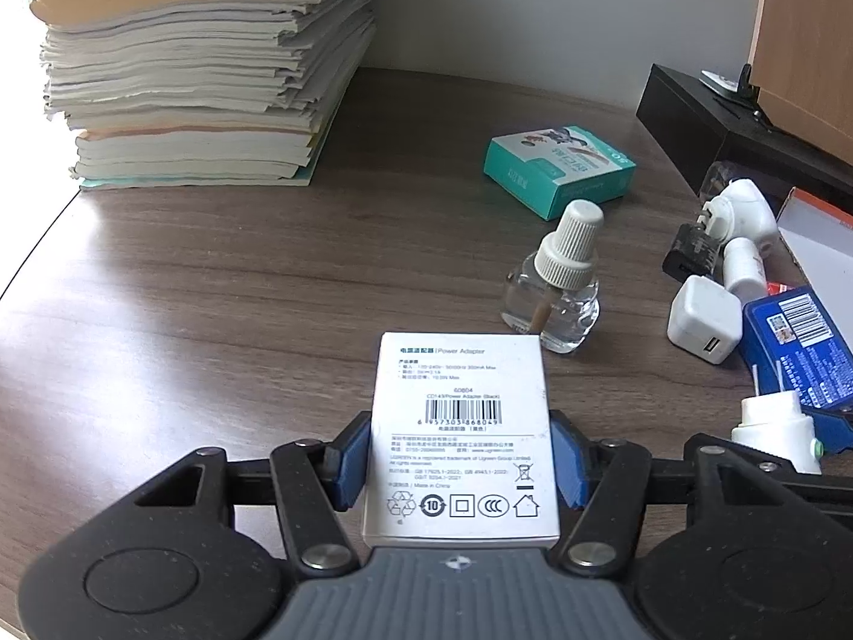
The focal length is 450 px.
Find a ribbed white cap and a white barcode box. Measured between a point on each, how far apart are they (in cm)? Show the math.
Ribbed white cap: at (565, 261), depth ≈ 19.1 cm
White barcode box: at (461, 463), depth ≈ 13.1 cm
Gap in the image plane ≈ 8.2 cm
Depth gap = 19.1 − 13.1 = 6.0 cm
Total distance = √(gap in the image plane² + depth gap²) = √(8.2² + 6.0²) = 10.2 cm
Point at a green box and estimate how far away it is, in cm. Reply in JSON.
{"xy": [548, 168], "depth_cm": 29.4}
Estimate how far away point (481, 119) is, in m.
0.405
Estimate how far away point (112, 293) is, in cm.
20.6
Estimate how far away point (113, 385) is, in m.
0.171
